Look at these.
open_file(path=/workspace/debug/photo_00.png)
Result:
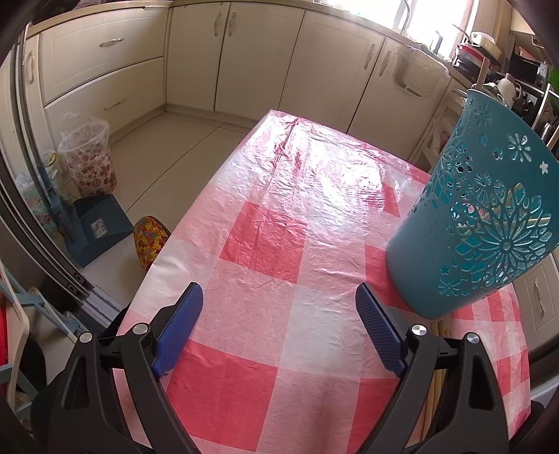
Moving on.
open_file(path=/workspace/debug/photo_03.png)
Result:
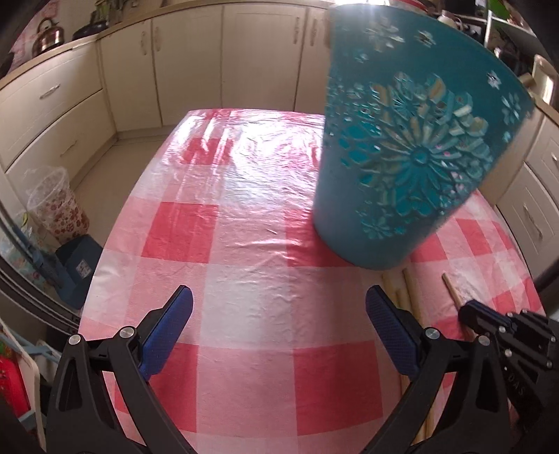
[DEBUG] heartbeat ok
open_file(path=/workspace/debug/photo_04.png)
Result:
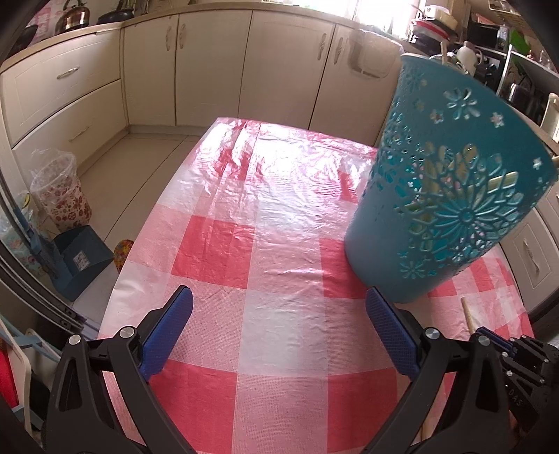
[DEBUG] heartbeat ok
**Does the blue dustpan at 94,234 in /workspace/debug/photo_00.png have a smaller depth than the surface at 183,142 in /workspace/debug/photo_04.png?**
Yes

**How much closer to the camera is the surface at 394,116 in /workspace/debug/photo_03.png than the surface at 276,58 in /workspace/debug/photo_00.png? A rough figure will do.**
72cm

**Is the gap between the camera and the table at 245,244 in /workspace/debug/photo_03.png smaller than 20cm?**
Yes

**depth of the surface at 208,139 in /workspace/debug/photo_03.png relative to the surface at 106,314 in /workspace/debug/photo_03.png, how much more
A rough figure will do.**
Around 14cm

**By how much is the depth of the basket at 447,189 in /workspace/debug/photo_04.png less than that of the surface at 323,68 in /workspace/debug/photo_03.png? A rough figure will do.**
71cm

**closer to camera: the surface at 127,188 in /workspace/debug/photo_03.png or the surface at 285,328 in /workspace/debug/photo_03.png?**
The surface at 285,328 in /workspace/debug/photo_03.png

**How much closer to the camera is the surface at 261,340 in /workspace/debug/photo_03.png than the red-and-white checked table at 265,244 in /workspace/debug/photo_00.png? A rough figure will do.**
4cm

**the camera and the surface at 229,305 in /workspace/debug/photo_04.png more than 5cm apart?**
Yes

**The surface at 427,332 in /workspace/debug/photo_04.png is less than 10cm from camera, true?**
Yes

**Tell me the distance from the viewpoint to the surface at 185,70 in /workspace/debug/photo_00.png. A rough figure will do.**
Around 90cm

